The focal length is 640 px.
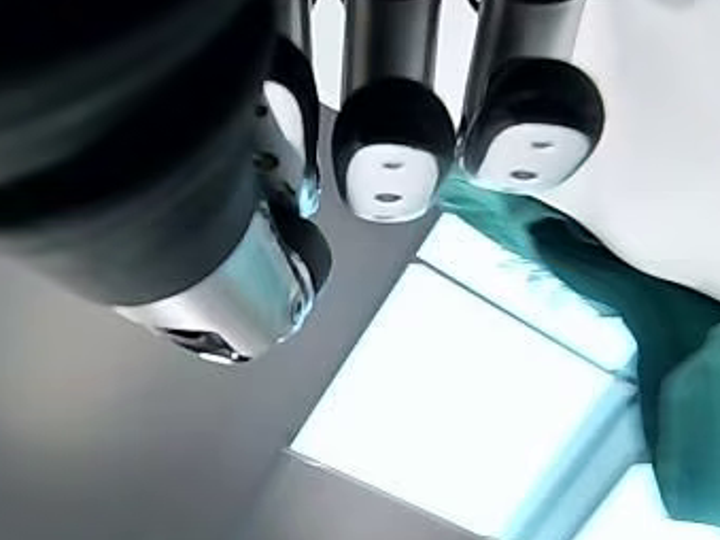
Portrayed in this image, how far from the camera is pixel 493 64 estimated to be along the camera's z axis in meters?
0.12

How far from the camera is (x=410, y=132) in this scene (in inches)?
4.72

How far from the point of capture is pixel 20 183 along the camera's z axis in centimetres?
6.2

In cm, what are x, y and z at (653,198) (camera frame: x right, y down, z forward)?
(12.5, -3.0, 28.0)

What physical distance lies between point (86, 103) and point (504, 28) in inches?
3.16

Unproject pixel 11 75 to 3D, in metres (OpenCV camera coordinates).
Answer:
(-0.029, -0.016, 0.054)

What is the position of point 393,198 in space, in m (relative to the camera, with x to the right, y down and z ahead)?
(0.007, -0.014, 0.129)

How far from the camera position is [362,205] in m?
0.14

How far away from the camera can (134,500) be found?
141.3cm

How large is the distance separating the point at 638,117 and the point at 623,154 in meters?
0.02

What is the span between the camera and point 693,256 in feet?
0.94

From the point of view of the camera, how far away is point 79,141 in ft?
0.20

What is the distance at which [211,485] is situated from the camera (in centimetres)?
141.5

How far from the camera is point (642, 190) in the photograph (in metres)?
0.28
